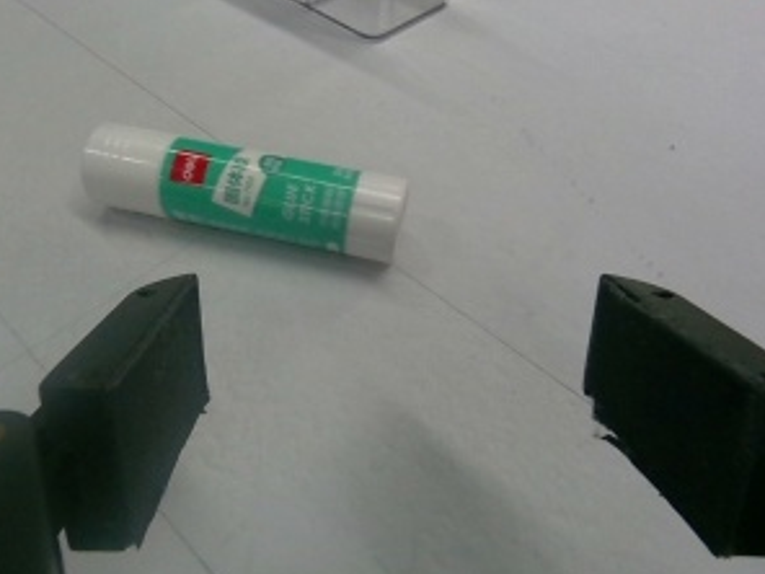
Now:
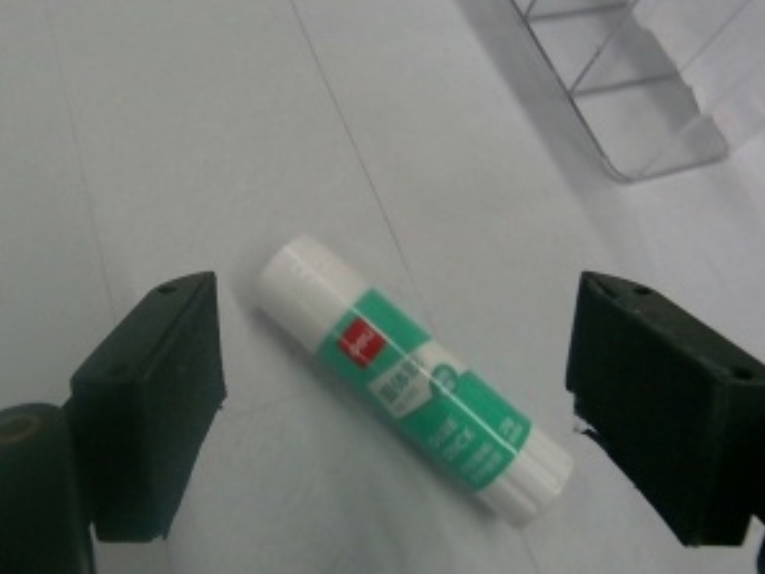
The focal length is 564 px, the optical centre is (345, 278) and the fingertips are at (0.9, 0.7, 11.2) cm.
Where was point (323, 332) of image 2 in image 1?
[155, 183]
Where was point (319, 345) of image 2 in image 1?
[159, 197]
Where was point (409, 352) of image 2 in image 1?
[231, 159]
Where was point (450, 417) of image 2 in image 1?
[289, 184]
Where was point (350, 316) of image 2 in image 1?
[170, 157]
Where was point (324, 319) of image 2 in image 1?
[150, 173]
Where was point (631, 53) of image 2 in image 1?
out of view
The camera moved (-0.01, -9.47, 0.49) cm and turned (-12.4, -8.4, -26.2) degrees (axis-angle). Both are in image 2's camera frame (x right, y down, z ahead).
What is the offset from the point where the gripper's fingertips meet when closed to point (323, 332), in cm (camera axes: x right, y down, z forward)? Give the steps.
In image 1: (155, 183)
Lens distortion: small
With the camera's turn undone = (155, 183) rotated by (12.4, 8.4, 26.2) degrees = (322, -1)
Shift in y = -1 - 332 = -333 px
Pixels from centre = -1 - 278 = -279 px
Depth = (focal length × move down - pixels from centre × move ahead) / shift = (564 × (-9.47) - (-279) × 0.49) / (-333) = (-5341.08 - (-136.71)) / (-333) = -5204.37 / (-333) = 15.6 cm
Right of the camera = (x - centre x) × depth / focal length = (323 - 345) × 15.6 / 564 = -0.6 cm
Down from the camera = (y - centre y) × depth / focal length = (332 - 278) × 15.6 / 564 = 1.5 cm
Offset = (right, down, depth) - fingertips = (-0.6, 1.5, 15.6) - (0.9, 0.7, 11.2) = (-1.5, 0.8, 4.4) cm
Would closing now pinch that exact spot? no
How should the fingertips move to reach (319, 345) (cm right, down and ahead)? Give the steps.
In image 1: (159, 197)
Lens distortion: small
With the camera's turn undone = (159, 197) rotated by (12.4, 8.4, 26.2) degrees = (319, 15)
Shift in y = 15 - 345 = -330 px
Pixels from centre = 15 - 278 = -263 px
Depth = (focal length × move down - pixels from centre × move ahead) / shift = (564 × (-9.47) - (-263) × 0.49) / (-330) = (-5341.08 - (-128.87)) / (-330) = -5212.21 / (-330) = 15.8 cm
Right of the camera = (x - centre x) × depth / focal length = (319 - 345) × 15.8 / 564 = -0.7 cm
Down from the camera = (y - centre y) × depth / focal length = (345 - 278) × 15.8 / 564 = 1.9 cm
Offset = (right, down, depth) - fingertips = (-0.7, 1.9, 15.8) - (0.9, 0.7, 11.2) = (-1.6, 1.2, 4.6) cm
Would closing now pinch that exact spot? no
